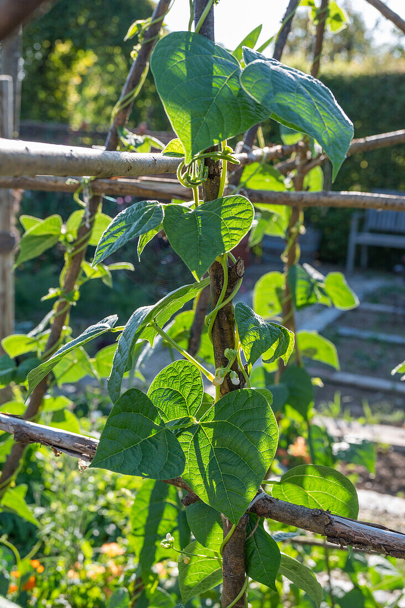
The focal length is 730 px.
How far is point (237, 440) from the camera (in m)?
0.808
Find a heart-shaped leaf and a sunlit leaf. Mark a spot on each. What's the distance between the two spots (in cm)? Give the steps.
Heart-shaped leaf: at (201, 91), depth ~ 69.7 cm
Sunlit leaf: at (299, 103), depth ~ 67.0 cm
Gap in the image plane ~ 9.2 cm
Depth gap = 69.7 - 67.0 = 2.7 cm
Straight-line distance = sqrt(gap in the image plane**2 + depth gap**2) = sqrt(9.2**2 + 2.7**2) = 9.6 cm
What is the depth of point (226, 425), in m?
0.816
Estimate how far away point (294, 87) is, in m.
0.677
